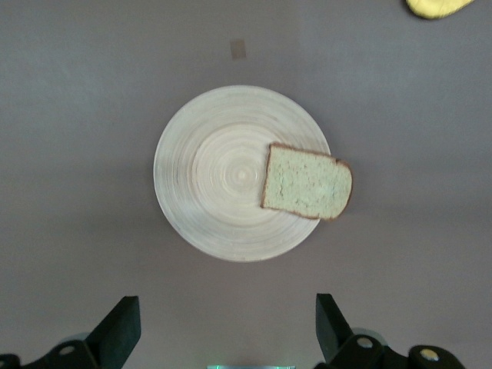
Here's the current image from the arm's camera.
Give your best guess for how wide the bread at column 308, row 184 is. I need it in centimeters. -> 14.0 cm
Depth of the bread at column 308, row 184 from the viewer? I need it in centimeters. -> 48.4 cm
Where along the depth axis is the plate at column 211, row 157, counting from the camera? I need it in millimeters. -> 525 mm
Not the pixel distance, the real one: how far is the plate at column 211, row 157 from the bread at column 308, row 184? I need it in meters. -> 0.175 m
